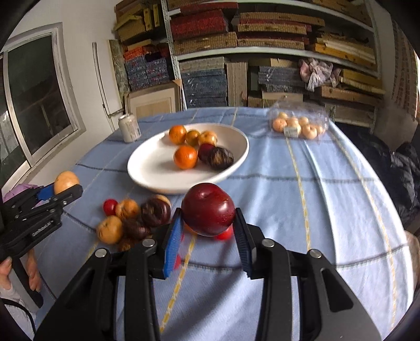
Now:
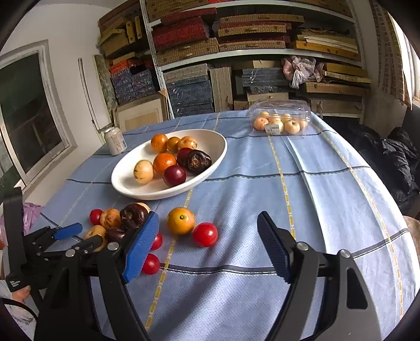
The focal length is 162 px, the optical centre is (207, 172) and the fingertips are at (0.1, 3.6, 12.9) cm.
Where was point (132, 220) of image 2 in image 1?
[153, 214]
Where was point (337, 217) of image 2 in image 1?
[347, 225]
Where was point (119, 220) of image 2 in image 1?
[136, 212]
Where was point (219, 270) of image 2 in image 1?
[241, 268]
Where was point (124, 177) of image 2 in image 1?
[142, 168]
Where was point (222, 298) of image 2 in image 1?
[243, 294]
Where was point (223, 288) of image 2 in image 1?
[244, 286]
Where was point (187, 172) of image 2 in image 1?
[208, 168]
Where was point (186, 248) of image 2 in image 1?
[206, 245]
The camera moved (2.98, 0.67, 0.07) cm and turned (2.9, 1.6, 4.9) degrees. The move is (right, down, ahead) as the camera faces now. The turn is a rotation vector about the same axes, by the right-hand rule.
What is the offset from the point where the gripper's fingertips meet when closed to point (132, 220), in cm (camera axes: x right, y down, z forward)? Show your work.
Same point in image 1: (153, 214)
Lens distortion: too large to triangulate
Estimated depth ≈ 18.8 cm
Right of the camera ≈ -9.8 cm
Down from the camera ≈ 6.2 cm
Offset = (right, down, depth) − fingertips = (-9.8, 6.2, 18.8) − (0.1, 3.6, 12.9) = (-9.9, 2.6, 5.9) cm
Would the fingertips close on that exact spot? no
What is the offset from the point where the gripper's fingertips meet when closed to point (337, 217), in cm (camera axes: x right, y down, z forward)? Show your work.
Same point in image 1: (347, 225)
Lens distortion: too large to triangulate
Estimated depth ≈ 16.5 cm
Right of the camera ≈ 18.3 cm
Down from the camera ≈ 6.2 cm
Offset = (right, down, depth) − fingertips = (18.3, 6.2, 16.5) − (0.1, 3.6, 12.9) = (18.2, 2.6, 3.6) cm
Would the fingertips close on that exact spot? no
